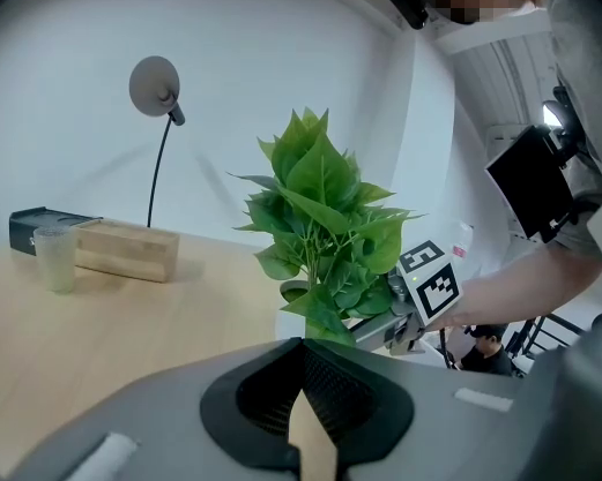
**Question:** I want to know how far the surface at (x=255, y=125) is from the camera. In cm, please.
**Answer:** 71.1 cm

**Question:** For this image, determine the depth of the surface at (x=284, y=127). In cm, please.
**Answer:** 76.0 cm

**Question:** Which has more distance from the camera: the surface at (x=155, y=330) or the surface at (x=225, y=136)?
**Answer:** the surface at (x=225, y=136)

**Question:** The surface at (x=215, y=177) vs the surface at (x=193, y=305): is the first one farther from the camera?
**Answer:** yep

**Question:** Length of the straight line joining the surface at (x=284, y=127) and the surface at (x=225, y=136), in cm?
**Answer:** 27.3 cm

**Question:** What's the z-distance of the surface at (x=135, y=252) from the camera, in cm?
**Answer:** 25.2 cm

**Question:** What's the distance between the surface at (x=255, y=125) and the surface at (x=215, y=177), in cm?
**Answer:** 29.8 cm

